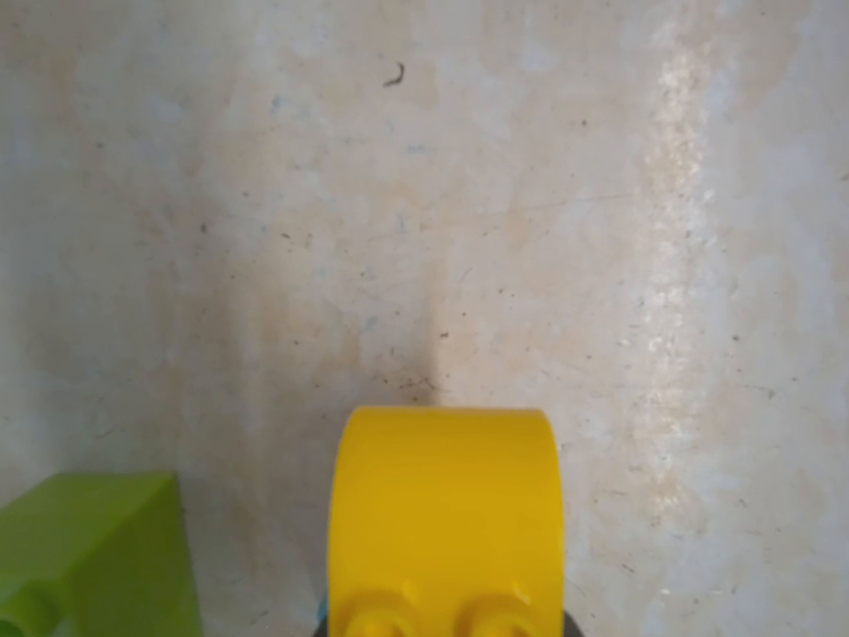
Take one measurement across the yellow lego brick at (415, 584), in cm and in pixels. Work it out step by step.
True span ≈ 3.1 cm
Edge pixels: (329, 584), (562, 584)
Span in pixels = 562 - 329 = 233 px
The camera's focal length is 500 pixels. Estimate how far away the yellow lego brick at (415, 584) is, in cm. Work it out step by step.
Depth = focal length * true span / span in pixels = 500 * 3.1 / 233 = 6.7 cm
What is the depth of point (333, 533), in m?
0.066
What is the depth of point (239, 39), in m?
0.100
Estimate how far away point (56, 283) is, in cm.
11.1
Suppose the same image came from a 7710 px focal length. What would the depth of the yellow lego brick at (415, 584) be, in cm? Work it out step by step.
Depth = focal length * true span / span in pixels = 7710 * 3.1 / 233 = 102.6 cm
